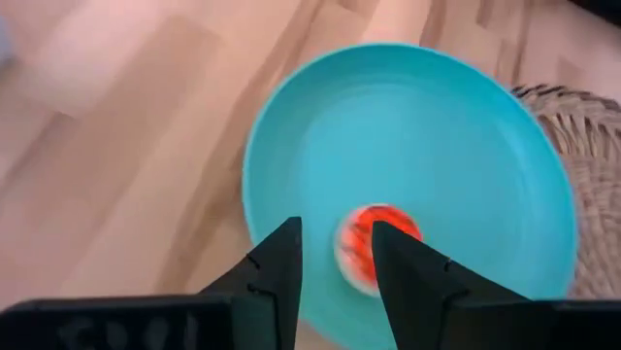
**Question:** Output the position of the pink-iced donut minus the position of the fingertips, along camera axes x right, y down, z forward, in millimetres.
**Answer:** [13, 13, 54]

